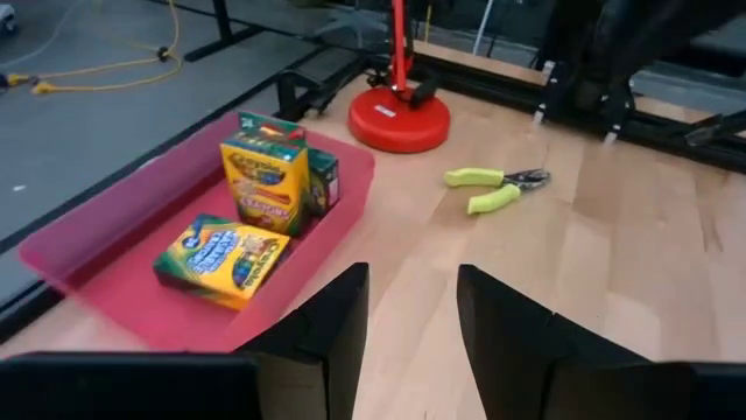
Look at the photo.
**Question:** The pink bin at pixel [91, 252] left of the gripper? Write 1 for yes and 0 for no.
**Answer:** 1

**Question:** Should you shift left or right to be lined up with the pliers?
**Answer:** right

**Question:** How far forward, along the gripper's axis, is the pliers from the tips of the jaws?
**Answer:** approximately 35.2 cm

